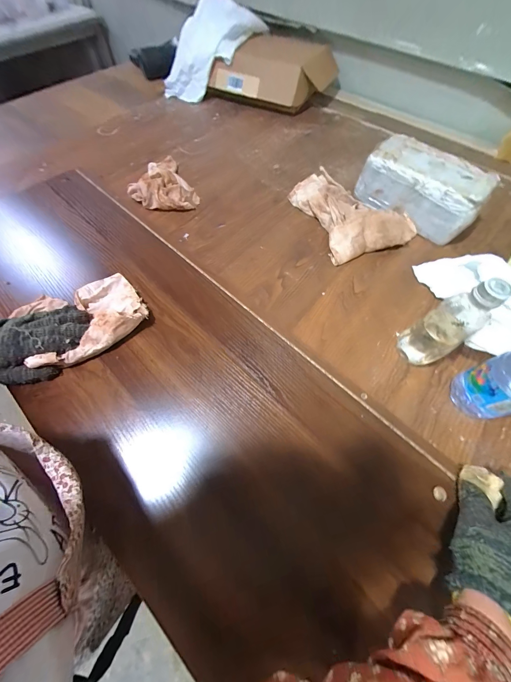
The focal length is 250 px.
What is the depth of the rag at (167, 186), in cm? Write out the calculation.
Edges: (127, 192), (195, 192)
Actual span: about 15.3 cm
Apparent span = 195 - 127 = 68 px
Depth = focal length * actual span / apparent span = 250 * 15.3 / 68 = 56.2 cm
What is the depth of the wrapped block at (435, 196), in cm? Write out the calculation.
Edges: (369, 154), (477, 216)
Actual span: about 26.7 cm
Apparent span = sqrt((477 - 369)^2 + (216 - 154)^2) = 125 px
Depth = focal length * actual span / apparent span = 250 * 26.7 / 125 = 53.4 cm
